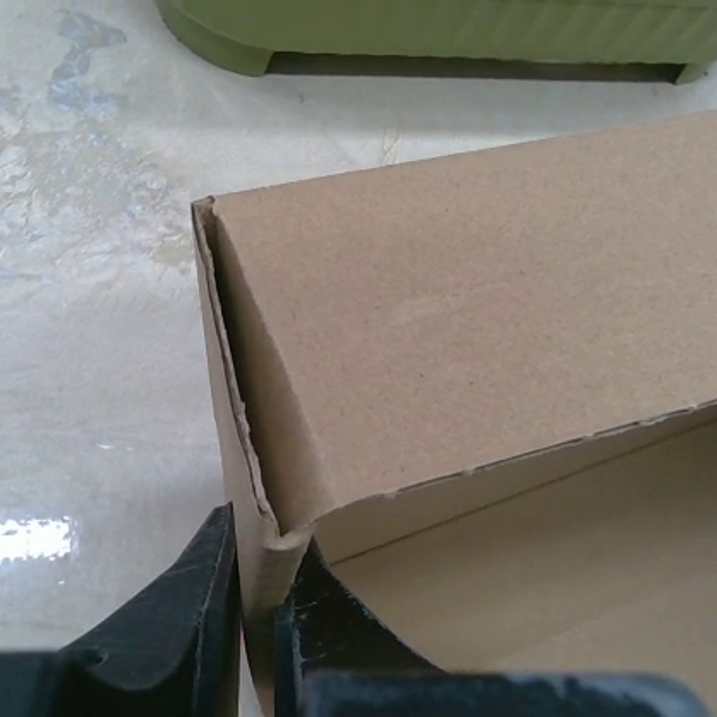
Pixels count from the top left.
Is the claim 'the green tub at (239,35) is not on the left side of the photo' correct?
no
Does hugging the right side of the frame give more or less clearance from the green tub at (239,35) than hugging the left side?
more
